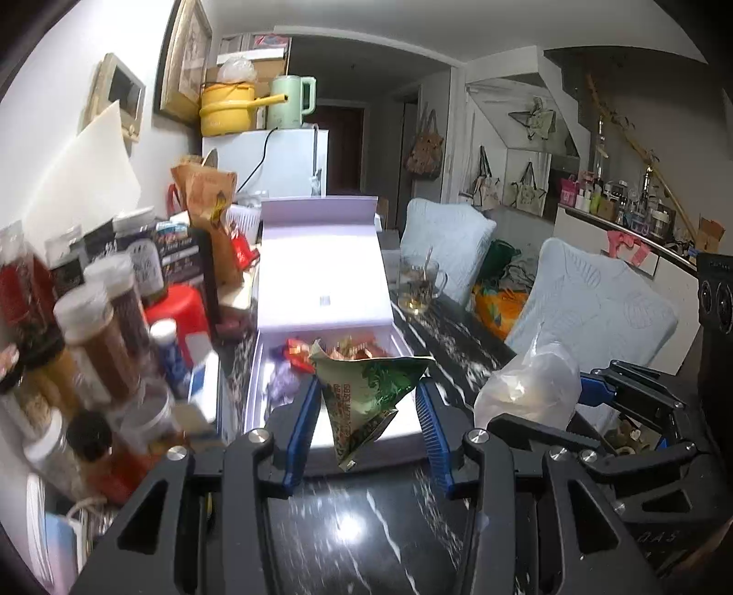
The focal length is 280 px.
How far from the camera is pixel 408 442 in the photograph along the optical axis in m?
0.274

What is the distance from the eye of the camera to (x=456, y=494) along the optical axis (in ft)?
0.206

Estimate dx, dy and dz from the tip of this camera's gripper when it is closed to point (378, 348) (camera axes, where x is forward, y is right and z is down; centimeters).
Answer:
(29.5, 2.0, 2.4)

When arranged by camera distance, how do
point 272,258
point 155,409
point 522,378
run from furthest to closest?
point 272,258, point 155,409, point 522,378

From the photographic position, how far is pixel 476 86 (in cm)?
152.7

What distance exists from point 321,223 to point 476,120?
6.600 feet

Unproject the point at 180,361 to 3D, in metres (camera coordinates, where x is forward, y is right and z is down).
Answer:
(0.274, -0.215, 0.061)

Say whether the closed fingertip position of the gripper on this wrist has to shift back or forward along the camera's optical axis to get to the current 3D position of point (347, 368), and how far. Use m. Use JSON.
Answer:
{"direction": "back", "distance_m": 0.018}

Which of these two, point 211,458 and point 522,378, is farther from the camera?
point 522,378

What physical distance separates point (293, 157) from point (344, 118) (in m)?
3.063

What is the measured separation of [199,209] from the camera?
0.388 metres

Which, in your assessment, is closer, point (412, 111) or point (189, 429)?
point (189, 429)

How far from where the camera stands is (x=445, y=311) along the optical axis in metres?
0.627

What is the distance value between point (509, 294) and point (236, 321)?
1.614m

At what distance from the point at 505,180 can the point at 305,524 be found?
2606mm

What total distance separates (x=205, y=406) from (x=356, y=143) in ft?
13.208

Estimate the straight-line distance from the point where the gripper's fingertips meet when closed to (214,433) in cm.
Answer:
20.1

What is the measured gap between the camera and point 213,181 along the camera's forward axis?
36.2 centimetres

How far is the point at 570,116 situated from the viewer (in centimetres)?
111.3

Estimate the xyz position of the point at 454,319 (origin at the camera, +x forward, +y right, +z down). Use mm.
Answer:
(596, 196, 21)

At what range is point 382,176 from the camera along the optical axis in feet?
10.833

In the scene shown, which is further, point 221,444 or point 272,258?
point 272,258

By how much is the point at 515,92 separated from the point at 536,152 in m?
0.623

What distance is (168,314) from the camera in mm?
273

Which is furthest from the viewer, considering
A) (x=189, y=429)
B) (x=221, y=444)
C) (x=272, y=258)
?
(x=272, y=258)

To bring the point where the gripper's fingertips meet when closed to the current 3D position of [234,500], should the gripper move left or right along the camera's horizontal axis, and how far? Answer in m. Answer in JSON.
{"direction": "left", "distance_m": 0.030}

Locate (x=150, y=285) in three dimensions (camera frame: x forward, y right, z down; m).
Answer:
(0.265, -0.257, -0.029)
